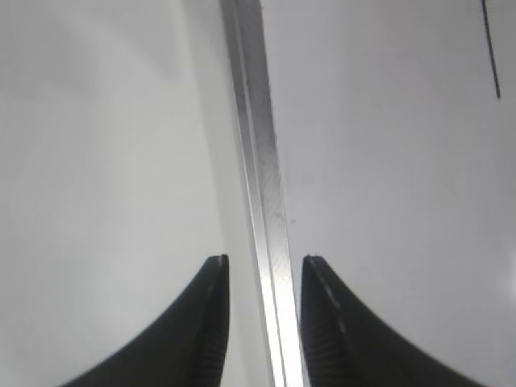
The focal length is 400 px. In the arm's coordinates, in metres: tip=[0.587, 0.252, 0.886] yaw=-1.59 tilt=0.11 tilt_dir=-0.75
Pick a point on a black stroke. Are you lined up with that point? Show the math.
Black stroke: at (491, 48)
Spot straight below the gripper: (250, 188)
Offset right in the image ~ 0.127 m
Offset up in the image ~ 0.074 m
Image right, in the arm's axes = (cos(yaw), sin(yaw)) = (cos(-1.59), sin(-1.59)) = (-0.019, -1.000)
Image up, in the arm's axes = (-sin(yaw), cos(yaw)) = (1.000, -0.019)
Move = offset right * image right + offset up * image up = 0.127 * (-0.019, -1.000) + 0.074 * (1.000, -0.019) = (0.072, -0.128) m
Goal = tip + move = (0.587, 0.252) + (0.072, -0.128) = (0.659, 0.124) m
Distance to move = sqrt(0.072**2 + (-0.128)**2) = 0.147 m
Lined up (within 0.02 m)? 0.147 >= 0.02, so no
